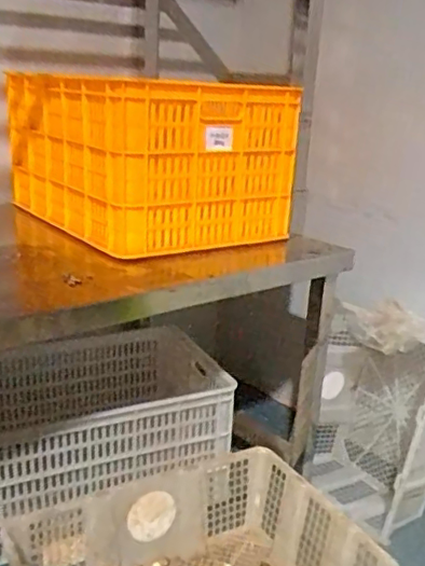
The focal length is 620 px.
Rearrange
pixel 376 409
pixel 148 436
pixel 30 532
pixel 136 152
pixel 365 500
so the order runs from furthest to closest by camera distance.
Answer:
pixel 376 409 → pixel 365 500 → pixel 148 436 → pixel 136 152 → pixel 30 532

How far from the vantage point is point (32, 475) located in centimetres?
120.4

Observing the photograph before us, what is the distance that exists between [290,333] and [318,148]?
21.26 inches

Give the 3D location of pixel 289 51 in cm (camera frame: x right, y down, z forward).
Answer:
(18.7, -56.0, 152.2)

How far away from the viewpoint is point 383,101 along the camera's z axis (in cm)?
153.1

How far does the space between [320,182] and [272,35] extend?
381 millimetres

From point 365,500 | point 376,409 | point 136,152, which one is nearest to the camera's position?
point 136,152

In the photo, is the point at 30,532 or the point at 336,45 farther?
the point at 336,45

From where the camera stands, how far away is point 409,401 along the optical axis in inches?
59.19

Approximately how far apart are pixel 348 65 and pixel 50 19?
72.4cm

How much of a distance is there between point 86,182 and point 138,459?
1.907ft

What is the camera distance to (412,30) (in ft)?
4.619

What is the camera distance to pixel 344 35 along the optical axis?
151.3cm

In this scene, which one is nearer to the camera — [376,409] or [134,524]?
[134,524]

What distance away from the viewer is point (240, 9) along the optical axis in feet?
4.917

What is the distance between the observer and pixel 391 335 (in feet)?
4.289

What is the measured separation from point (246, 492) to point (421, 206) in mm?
824

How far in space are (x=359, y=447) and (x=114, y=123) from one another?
111.8cm

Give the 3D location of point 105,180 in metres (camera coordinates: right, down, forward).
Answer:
(-0.183, -0.174, 1.075)

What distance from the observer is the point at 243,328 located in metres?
1.884

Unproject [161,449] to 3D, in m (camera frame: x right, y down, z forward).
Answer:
(-0.109, 0.355, 1.326)

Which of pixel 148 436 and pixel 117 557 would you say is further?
pixel 148 436

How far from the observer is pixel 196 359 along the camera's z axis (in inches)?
59.81
